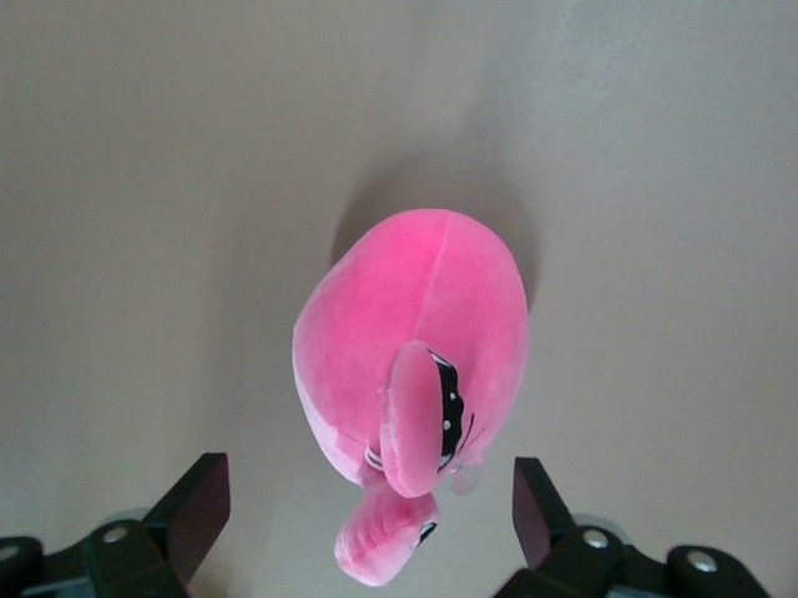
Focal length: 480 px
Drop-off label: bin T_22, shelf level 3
Q1. Which way to the pink toy near column 410, row 336 from the tool tip, left or right? Reply in plain English.
A1. It's right for the pink toy near column 410, row 336.

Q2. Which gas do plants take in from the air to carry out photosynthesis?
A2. Plants take in carbon dioxide for photosynthesis.

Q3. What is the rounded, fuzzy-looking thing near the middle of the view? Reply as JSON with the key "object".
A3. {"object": "plush toy"}

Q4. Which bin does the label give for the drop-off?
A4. The label gives bin T_22.

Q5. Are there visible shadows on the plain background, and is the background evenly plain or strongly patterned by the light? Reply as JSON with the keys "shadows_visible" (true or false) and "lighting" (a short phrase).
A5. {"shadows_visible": true, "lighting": "soft and fairly dim, with no strong patterns"}

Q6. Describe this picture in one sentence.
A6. A pink plush toy with black and white eye details lies on a plain greyish surface, with two dark gripper jaws at the bottom of the view.

